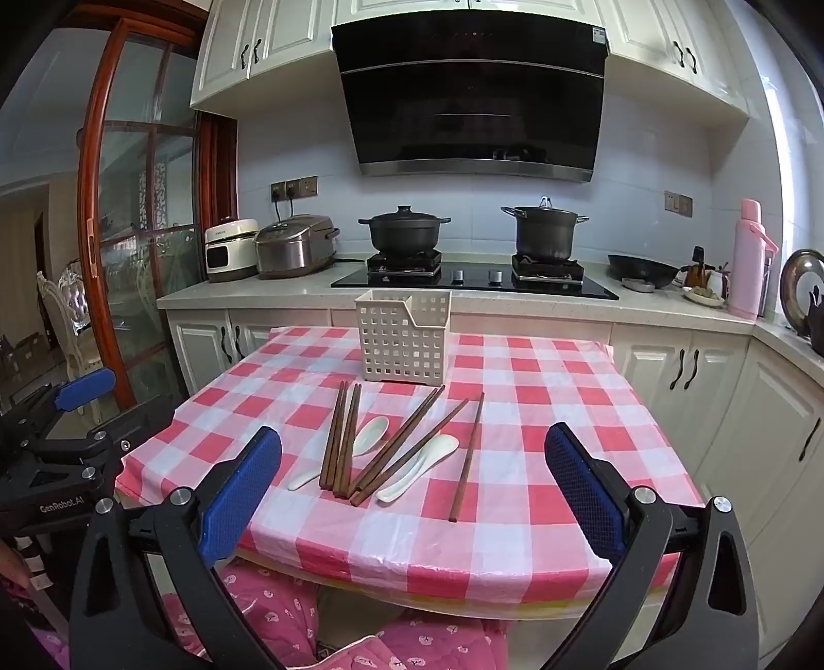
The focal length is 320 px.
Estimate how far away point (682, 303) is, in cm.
71.8
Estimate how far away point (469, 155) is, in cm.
101.2
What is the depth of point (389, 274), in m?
0.96
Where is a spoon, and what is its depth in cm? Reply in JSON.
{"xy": [439, 447], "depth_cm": 37.4}
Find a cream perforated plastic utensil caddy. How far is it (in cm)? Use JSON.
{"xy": [401, 327], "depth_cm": 50.5}
